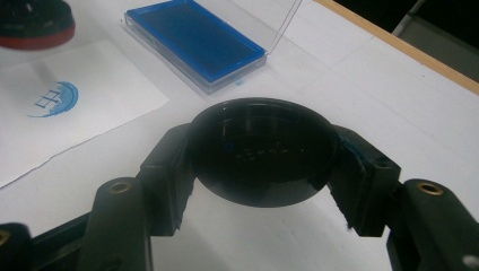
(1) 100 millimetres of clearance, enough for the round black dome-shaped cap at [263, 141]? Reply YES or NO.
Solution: YES
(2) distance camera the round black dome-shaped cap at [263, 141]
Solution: roughly 111 millimetres
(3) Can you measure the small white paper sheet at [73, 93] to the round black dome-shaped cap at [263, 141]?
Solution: roughly 176 millimetres
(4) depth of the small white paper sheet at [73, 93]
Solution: roughly 201 millimetres
